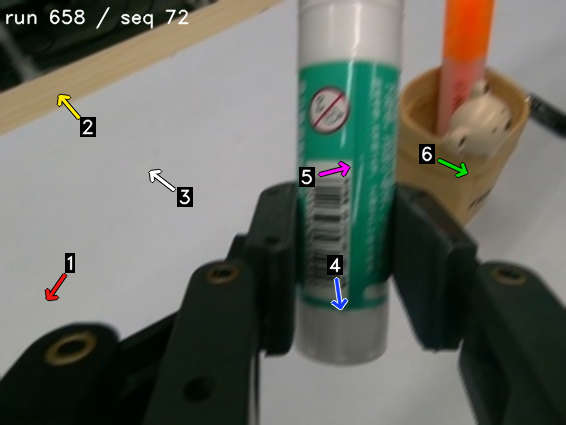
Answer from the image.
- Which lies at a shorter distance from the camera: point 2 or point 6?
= point 6
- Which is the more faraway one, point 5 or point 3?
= point 3
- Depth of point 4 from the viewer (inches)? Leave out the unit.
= 3.6
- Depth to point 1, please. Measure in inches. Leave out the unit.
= 9.6
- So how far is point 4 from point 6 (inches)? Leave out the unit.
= 5.4
